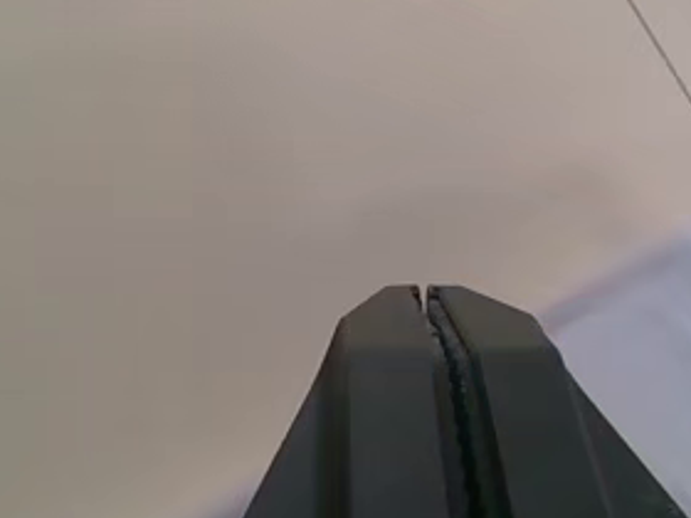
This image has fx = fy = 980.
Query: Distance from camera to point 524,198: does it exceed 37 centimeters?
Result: no
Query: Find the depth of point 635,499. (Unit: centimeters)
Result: 6.8 centimeters
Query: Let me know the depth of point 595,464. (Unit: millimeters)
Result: 68 millimeters
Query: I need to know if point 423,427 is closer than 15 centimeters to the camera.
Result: yes
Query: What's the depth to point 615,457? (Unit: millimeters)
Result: 71 millimeters
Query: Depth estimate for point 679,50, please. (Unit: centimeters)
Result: 21.7 centimeters
